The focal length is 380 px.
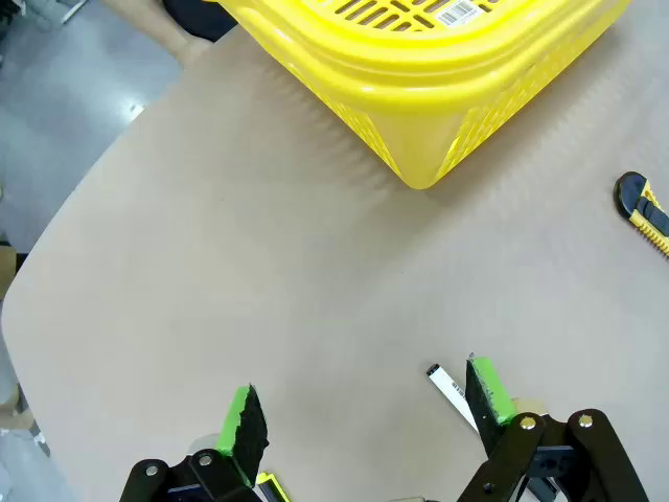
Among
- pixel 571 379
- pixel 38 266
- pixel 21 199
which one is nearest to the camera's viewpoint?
pixel 571 379

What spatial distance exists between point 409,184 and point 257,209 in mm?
109

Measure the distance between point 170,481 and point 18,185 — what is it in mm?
2471

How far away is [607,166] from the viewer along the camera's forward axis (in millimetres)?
220

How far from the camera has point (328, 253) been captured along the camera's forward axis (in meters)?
0.253

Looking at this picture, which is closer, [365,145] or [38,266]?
[365,145]

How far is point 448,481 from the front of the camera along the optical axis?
21.4 centimetres

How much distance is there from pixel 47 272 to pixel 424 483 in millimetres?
392

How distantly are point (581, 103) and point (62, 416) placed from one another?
54.4cm

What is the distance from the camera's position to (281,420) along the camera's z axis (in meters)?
0.243

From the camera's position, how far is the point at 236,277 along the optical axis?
0.265 m

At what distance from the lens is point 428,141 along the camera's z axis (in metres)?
0.157

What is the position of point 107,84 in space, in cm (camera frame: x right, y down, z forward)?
(-119.0, -89.6, 160.4)

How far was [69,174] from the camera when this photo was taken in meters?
1.557

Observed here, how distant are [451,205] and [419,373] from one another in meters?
0.112

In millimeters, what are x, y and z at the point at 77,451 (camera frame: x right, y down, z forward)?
(-253, 195, 278)

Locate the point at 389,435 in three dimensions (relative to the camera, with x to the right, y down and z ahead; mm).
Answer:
(37, 119, 228)

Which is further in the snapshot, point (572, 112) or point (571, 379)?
point (572, 112)

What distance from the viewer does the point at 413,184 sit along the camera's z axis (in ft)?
0.758

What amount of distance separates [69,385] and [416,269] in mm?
333

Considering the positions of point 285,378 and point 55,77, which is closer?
point 285,378

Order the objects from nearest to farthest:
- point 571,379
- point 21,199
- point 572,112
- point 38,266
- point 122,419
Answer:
point 571,379, point 572,112, point 122,419, point 38,266, point 21,199

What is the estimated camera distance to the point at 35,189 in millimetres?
1616
